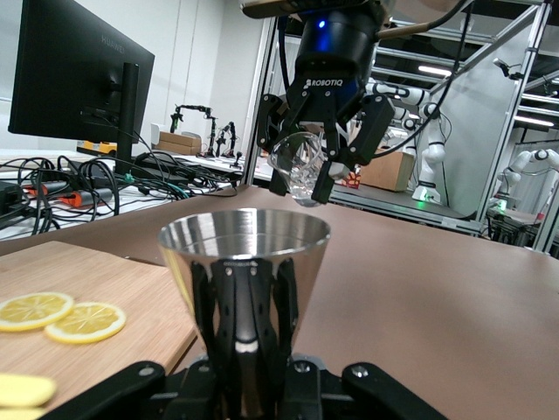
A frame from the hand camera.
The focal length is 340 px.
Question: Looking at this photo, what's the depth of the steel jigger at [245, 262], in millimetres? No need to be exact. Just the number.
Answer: 69

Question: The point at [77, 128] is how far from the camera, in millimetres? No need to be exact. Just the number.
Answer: 865

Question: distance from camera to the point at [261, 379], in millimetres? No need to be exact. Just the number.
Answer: 84

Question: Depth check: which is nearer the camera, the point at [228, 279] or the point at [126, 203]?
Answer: point at [228, 279]

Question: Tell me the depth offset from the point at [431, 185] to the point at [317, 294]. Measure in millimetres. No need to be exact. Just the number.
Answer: -2050

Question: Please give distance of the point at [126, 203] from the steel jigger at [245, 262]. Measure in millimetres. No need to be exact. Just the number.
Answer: 726

